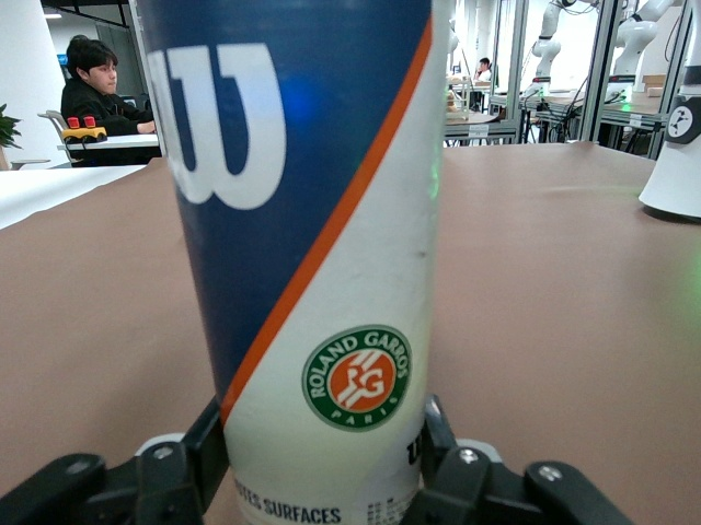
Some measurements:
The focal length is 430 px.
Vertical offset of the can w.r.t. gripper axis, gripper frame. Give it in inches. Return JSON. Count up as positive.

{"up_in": 3.9}

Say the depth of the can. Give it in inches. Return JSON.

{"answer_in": 3.1}

